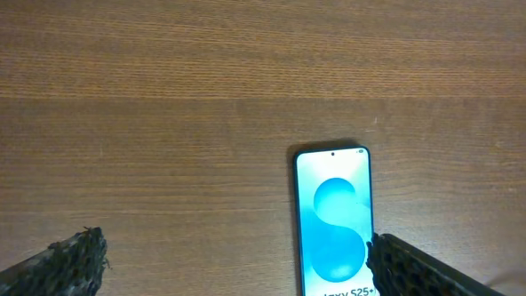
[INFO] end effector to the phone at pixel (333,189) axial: 0.16 m
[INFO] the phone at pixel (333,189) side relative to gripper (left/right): Right
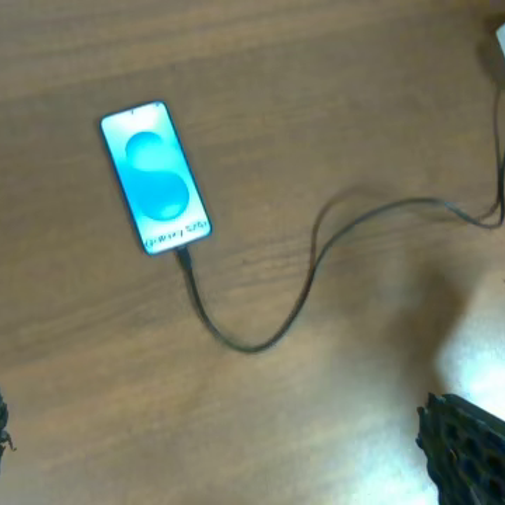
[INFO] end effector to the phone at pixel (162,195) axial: 0.39 m
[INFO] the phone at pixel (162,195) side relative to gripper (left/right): Left
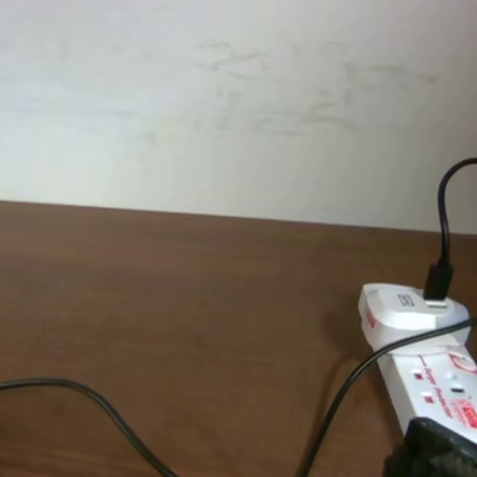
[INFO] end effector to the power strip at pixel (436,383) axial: 0.19 m
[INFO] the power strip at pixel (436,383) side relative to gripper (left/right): Right
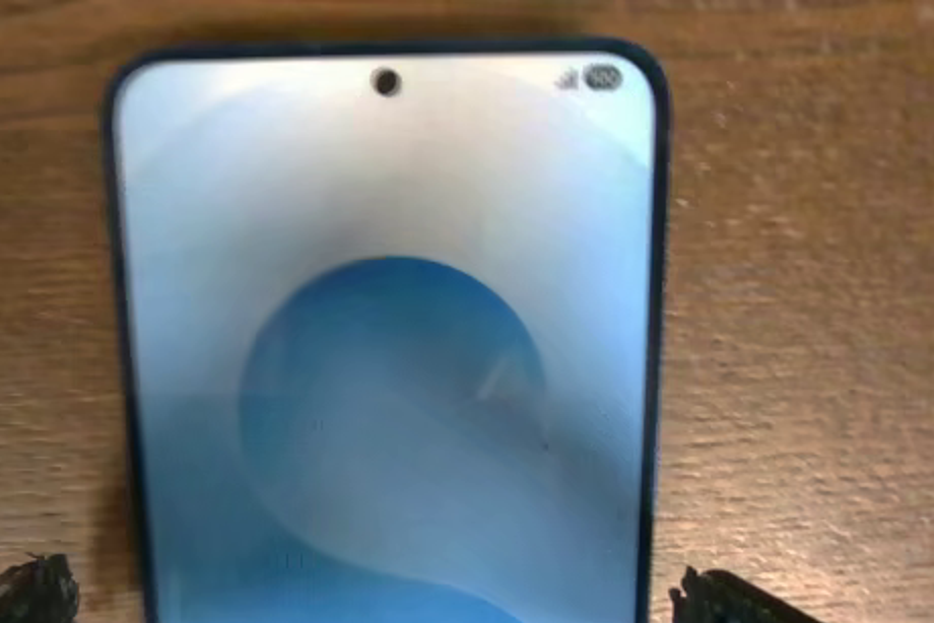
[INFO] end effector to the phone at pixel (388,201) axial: 0.02 m
